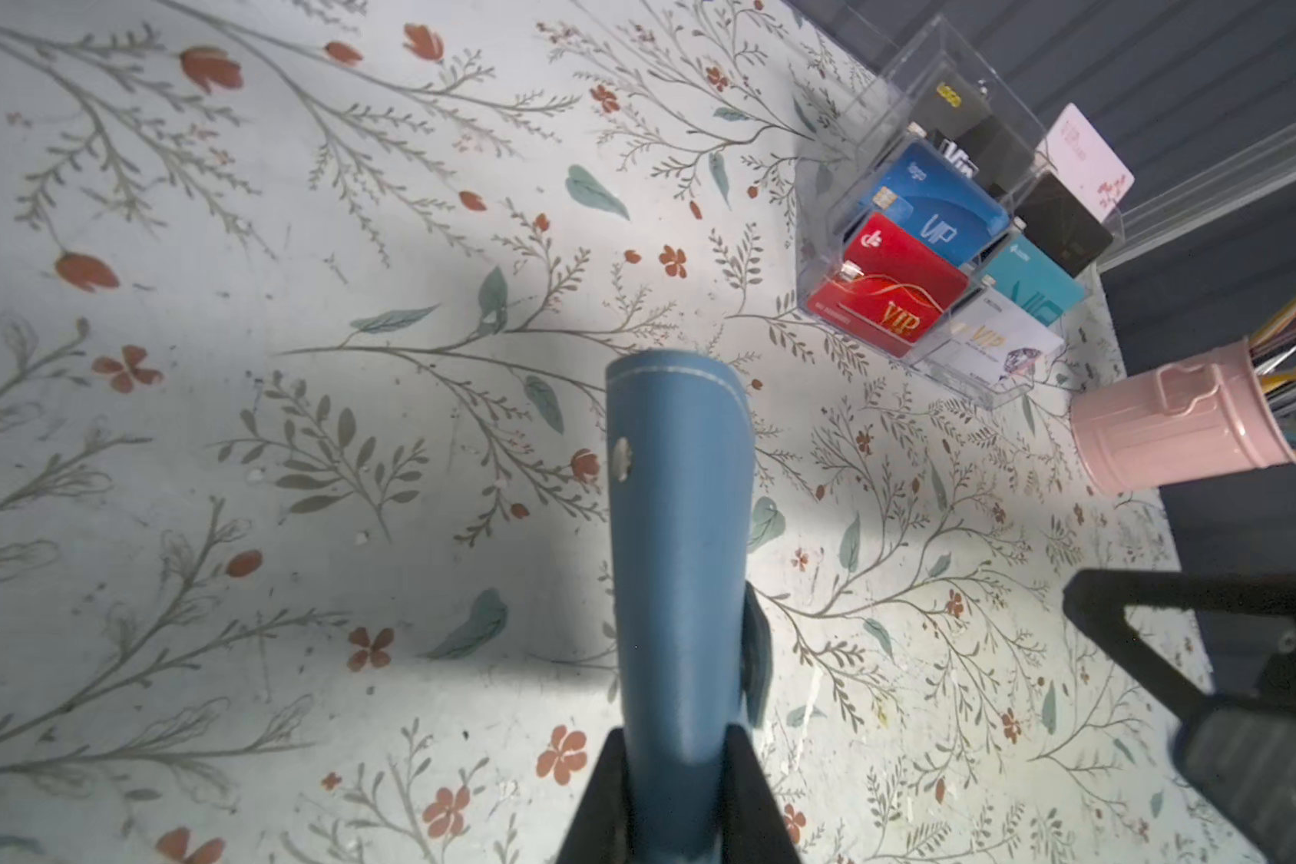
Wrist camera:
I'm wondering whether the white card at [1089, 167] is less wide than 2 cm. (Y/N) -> N
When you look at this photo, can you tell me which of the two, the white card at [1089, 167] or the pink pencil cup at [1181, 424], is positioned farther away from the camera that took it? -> the pink pencil cup
